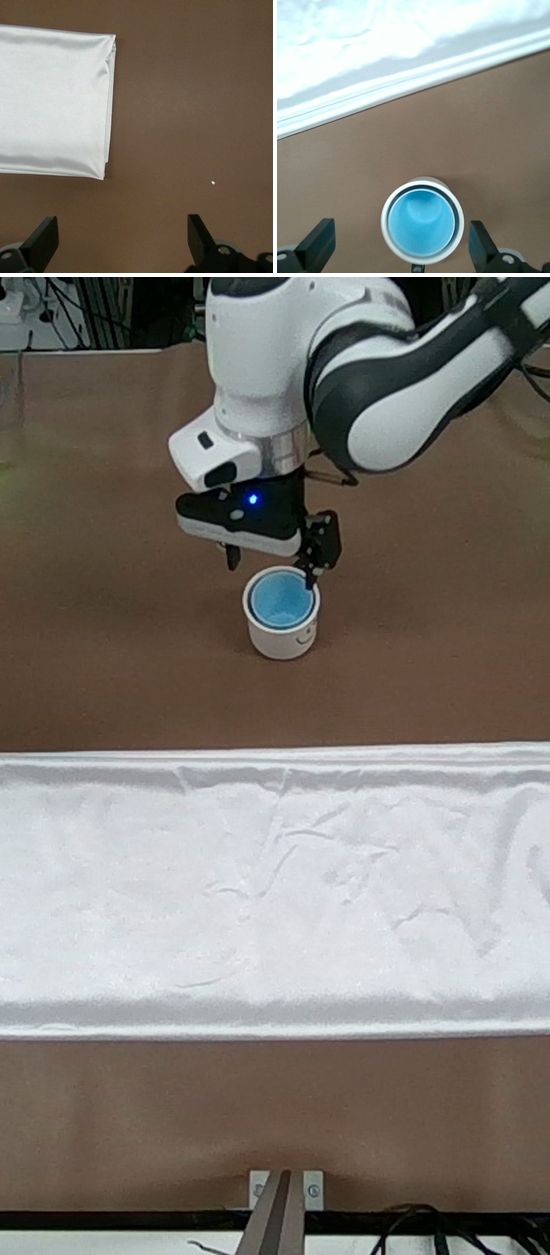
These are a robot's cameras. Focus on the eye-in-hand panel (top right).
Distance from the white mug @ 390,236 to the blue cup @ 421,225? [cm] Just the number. 7
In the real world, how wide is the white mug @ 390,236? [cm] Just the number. 10
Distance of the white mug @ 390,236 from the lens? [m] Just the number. 0.26
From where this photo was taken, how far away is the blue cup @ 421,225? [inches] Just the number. 13
